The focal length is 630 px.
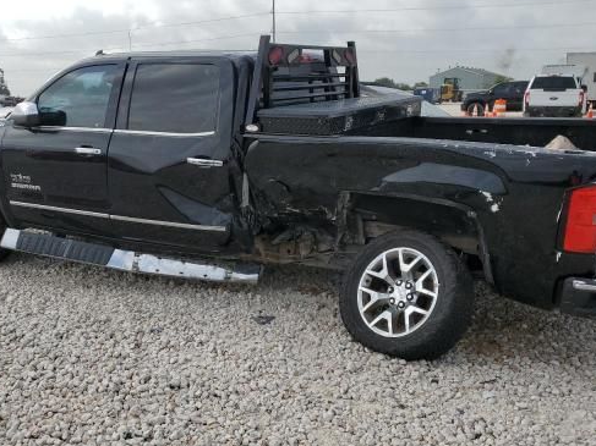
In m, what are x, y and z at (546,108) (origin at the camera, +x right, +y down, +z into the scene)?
(7.92, -3.67, 20.45)

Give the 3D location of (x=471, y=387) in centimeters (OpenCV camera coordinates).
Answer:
(93, 88, 339)

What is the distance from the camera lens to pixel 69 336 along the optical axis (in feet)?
13.1

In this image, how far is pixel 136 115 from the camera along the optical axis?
175 inches

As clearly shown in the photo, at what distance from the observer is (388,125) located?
4.87m

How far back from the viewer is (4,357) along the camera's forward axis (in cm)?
370

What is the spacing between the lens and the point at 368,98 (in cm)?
518

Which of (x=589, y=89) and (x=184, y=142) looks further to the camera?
(x=589, y=89)

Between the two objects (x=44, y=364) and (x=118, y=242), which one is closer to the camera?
(x=44, y=364)

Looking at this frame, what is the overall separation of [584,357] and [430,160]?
1522 millimetres

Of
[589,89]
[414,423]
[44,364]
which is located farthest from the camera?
[589,89]

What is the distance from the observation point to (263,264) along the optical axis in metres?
4.77

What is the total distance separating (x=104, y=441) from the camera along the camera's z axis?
2.85 meters

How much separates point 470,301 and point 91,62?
3207 mm

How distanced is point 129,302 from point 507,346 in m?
2.61

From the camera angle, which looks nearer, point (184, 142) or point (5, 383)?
point (5, 383)

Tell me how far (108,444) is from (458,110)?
3163 centimetres

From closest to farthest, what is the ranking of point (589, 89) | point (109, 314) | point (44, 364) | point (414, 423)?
point (414, 423)
point (44, 364)
point (109, 314)
point (589, 89)

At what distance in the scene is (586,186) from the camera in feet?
10.1

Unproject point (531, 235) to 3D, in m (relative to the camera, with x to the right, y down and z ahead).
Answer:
(1.19, 0.06, 3.25)

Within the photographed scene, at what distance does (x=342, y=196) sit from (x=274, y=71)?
1.20 meters

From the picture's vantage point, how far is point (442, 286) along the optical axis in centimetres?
349

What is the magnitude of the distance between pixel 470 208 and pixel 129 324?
2.32 meters
